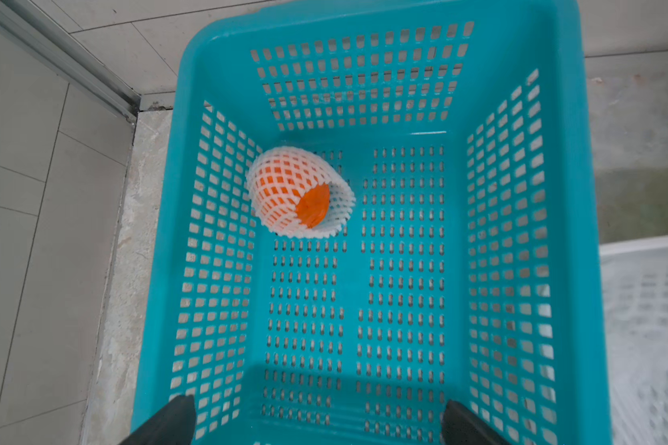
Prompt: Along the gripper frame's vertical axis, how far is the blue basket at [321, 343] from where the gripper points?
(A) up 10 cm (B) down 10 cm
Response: B

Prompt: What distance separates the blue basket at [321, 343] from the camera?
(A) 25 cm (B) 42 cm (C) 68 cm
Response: A

